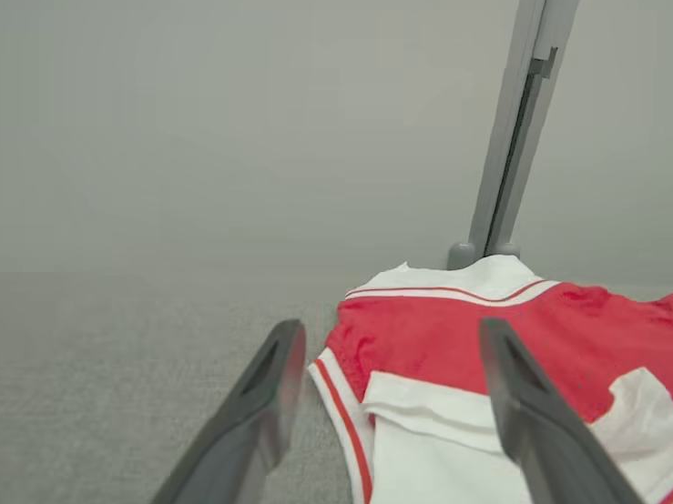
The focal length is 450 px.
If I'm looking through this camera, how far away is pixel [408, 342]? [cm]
22.9 cm
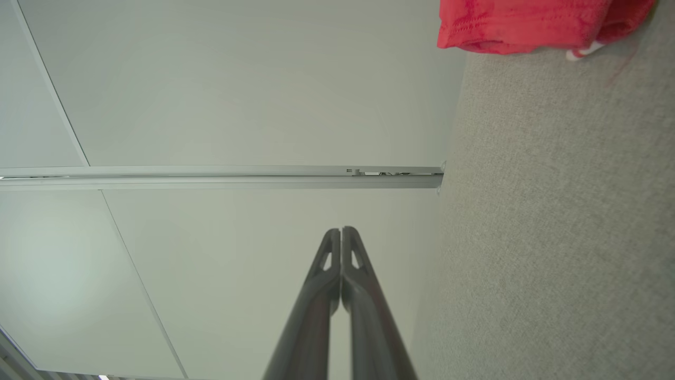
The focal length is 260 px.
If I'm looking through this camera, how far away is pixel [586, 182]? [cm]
14.0 cm
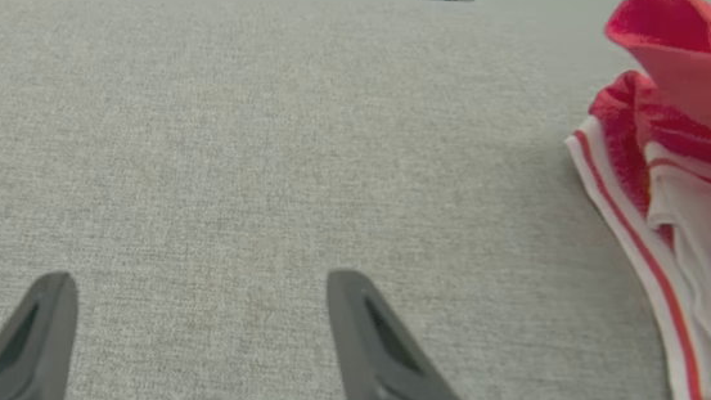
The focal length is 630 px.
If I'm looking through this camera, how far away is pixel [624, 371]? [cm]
19.9 cm
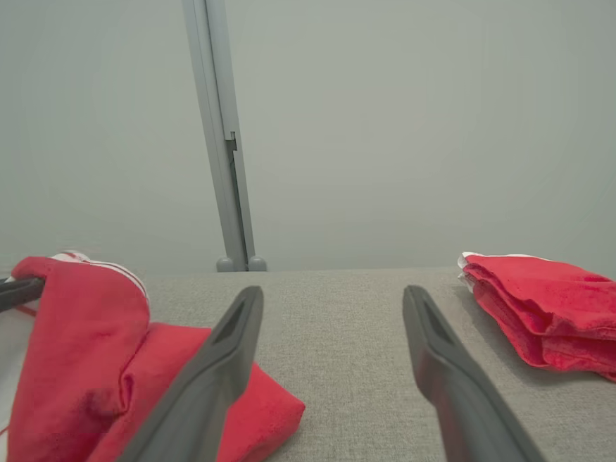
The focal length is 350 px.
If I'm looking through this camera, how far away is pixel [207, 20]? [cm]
64.5 cm
